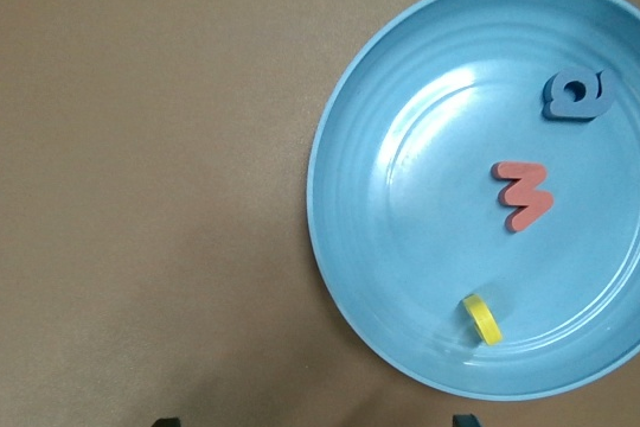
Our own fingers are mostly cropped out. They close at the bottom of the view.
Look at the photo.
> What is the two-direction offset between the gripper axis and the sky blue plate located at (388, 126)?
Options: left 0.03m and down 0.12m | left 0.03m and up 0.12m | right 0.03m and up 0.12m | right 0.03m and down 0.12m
right 0.03m and up 0.12m
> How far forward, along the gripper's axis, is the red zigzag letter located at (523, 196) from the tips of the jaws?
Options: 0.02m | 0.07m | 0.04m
0.07m
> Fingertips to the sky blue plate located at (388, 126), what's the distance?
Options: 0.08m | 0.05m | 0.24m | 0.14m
0.14m
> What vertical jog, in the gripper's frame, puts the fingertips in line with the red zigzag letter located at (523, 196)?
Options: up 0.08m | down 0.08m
up 0.08m
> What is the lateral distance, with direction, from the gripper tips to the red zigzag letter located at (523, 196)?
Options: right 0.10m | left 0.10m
right 0.10m
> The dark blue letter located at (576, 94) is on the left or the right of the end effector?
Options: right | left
right
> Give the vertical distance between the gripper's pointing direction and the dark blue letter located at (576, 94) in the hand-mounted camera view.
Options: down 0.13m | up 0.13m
up 0.13m
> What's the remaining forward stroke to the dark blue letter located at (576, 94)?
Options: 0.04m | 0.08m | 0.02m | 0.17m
0.08m
